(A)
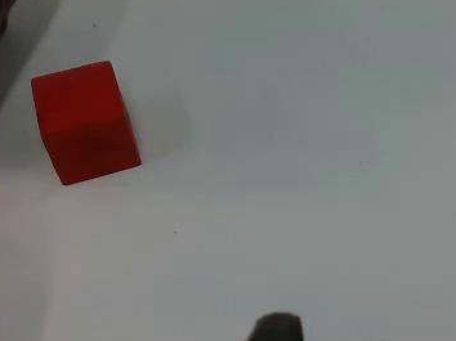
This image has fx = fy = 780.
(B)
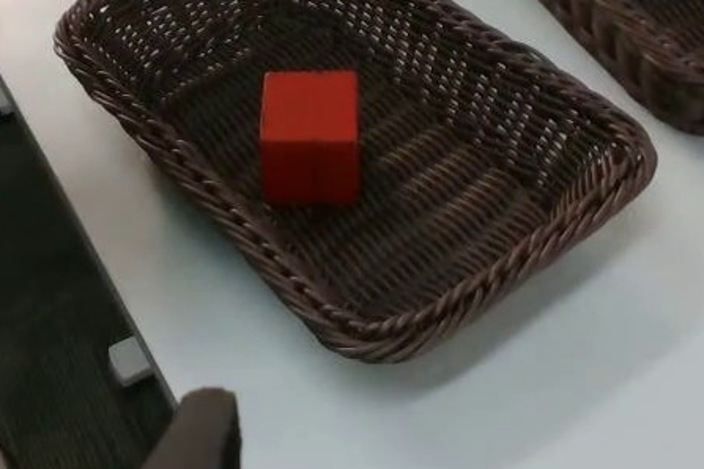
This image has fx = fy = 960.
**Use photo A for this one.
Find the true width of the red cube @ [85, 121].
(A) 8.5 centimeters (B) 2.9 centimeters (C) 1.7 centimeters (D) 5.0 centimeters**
(D) 5.0 centimeters

